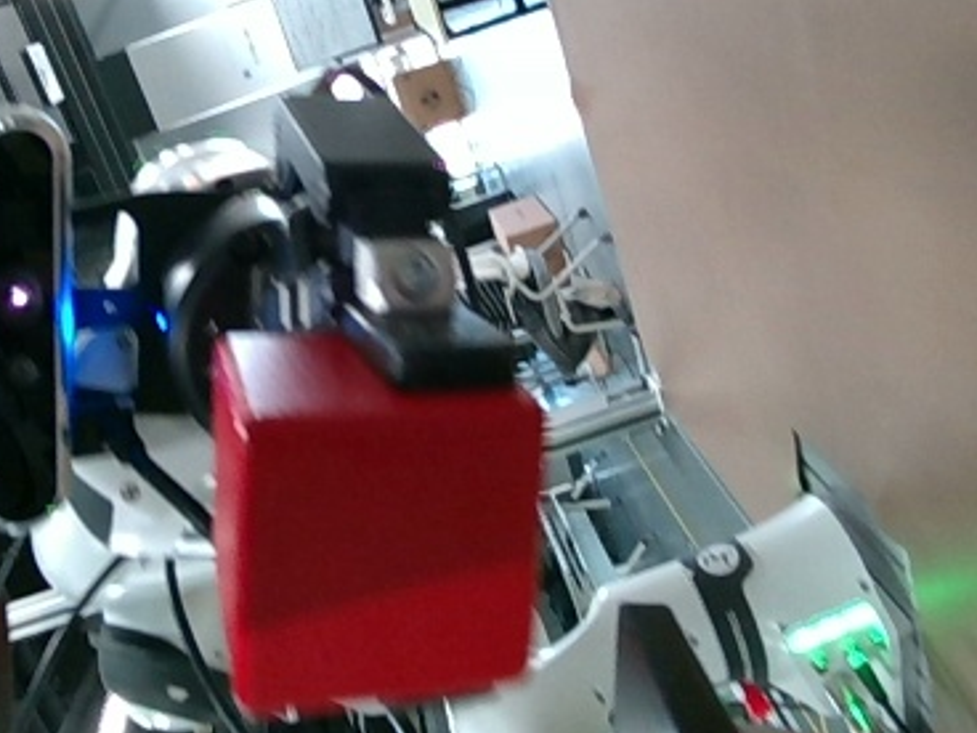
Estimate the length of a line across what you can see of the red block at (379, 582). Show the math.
Physical size ≈ 4.9 cm
Opposite edges: (376, 373), (381, 700)
Apparent size = √((381 − 376)² + (700 − 373)²) = 327 px
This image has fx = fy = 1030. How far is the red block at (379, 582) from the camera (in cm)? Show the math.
Depth = focal length × physical size / apparent size = 1030 × 4.9 / 327 = 15.4 cm
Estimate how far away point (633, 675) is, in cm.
13.7
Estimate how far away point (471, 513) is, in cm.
15.1
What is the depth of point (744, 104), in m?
0.81
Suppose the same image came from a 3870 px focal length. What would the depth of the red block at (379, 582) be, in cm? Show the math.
Depth = focal length × physical size / apparent size = 3870 × 4.9 / 327 = 58.0 cm
